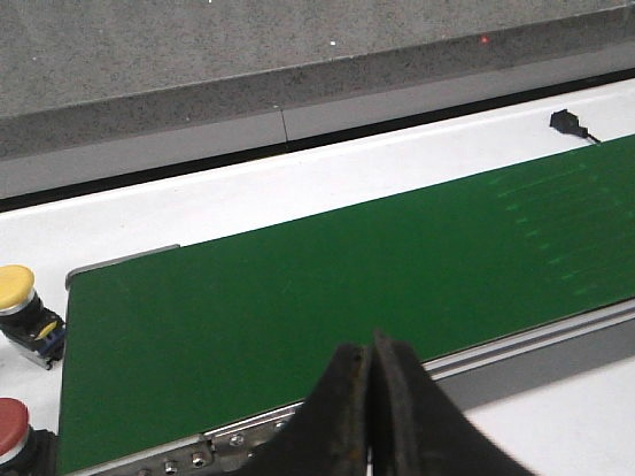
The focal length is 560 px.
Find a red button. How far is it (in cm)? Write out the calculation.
Position in the image: (14, 413)
Opposite edges: (14, 399), (14, 447)
Span in pixels = 447 - 399 = 48 px
True span ≈ 2.8 cm
Depth = focal length * true span / span in pixels = 560 * 2.8 / 48 = 32.7 cm
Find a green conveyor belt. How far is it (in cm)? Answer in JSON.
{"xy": [198, 338], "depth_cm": 34.7}
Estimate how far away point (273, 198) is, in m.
0.539
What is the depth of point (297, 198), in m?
0.537
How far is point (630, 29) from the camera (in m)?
0.607
